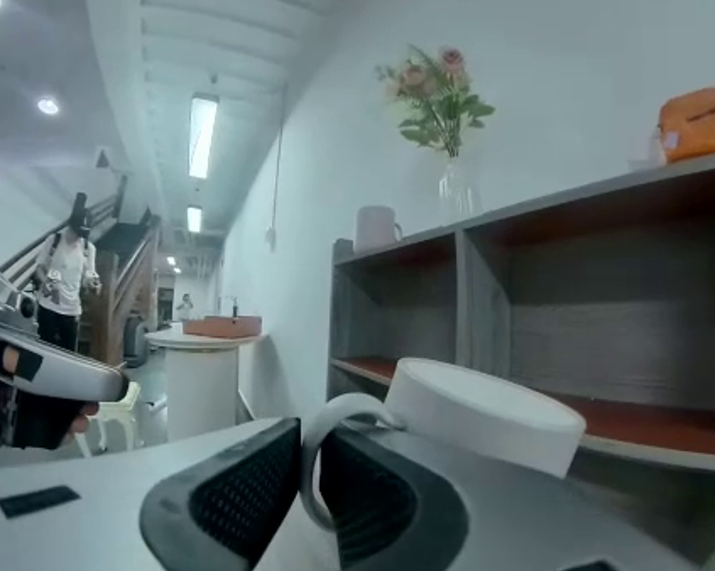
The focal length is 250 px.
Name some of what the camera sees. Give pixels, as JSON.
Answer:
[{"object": "cup", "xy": [484, 418]}]

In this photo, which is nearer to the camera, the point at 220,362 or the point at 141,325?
the point at 220,362

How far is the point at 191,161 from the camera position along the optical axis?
208.4 centimetres

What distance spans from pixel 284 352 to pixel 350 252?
796 mm

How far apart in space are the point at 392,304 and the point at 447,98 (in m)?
0.412

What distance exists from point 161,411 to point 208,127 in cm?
237.8

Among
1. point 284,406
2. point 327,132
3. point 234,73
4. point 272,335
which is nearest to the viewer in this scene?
point 327,132

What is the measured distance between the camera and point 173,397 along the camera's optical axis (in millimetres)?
766

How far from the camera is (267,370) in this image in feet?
4.604

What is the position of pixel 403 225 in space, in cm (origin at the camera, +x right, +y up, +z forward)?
(10.7, 13.8, 59.0)

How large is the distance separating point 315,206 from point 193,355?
2.490ft

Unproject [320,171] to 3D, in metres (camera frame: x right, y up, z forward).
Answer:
(-0.146, 0.481, 1.017)

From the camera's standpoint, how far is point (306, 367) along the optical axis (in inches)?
38.38

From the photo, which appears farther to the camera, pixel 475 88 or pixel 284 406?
pixel 284 406

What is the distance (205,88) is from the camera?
5.320 ft

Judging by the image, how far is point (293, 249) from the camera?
3.949ft

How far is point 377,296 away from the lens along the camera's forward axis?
24.35 inches

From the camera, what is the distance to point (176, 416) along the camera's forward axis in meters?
0.757
